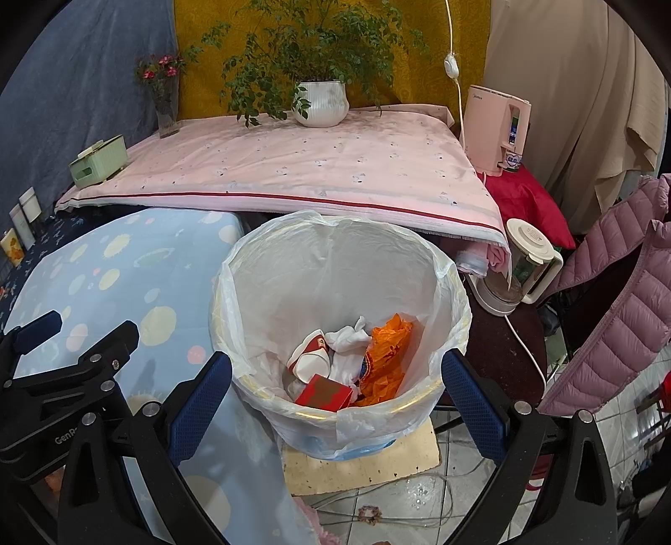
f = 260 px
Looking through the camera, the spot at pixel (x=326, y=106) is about 572 mm away.
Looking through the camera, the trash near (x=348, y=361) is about 373 mm away.
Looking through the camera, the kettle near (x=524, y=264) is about 456 mm away.
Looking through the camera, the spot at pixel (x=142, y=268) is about 287 mm away.
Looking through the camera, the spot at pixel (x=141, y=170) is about 509 mm away.
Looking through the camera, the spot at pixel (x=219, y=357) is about 91 mm away.
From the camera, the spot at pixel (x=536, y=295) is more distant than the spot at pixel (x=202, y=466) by 393 mm.
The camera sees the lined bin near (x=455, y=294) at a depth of 236 mm.
